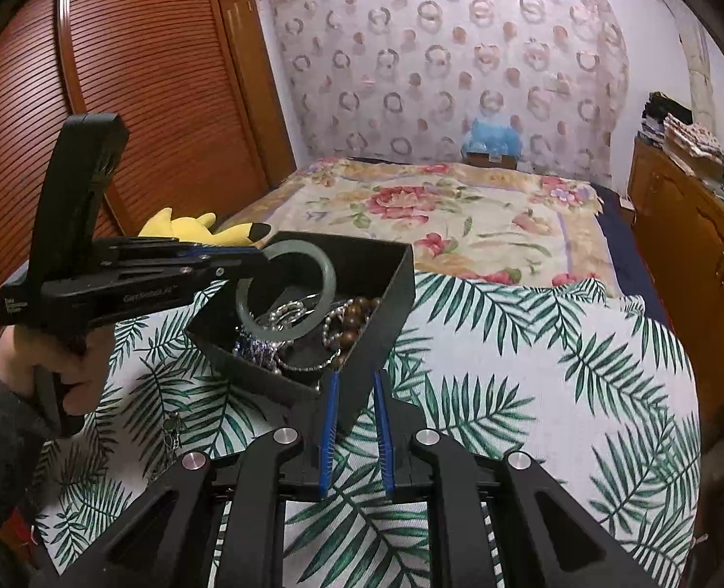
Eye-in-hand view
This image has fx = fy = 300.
the surface at (508, 296) z distance from camera: 23.1 centimetres
nearest pick (the surface at (476, 241), the surface at (206, 212)): The surface at (476, 241)
the surface at (178, 331) depth estimate: 27.2 centimetres
farther from viewpoint the surface at (233, 359) vs the surface at (325, 530): The surface at (233, 359)
viewer distance to the surface at (416, 447): 7.2 centimetres
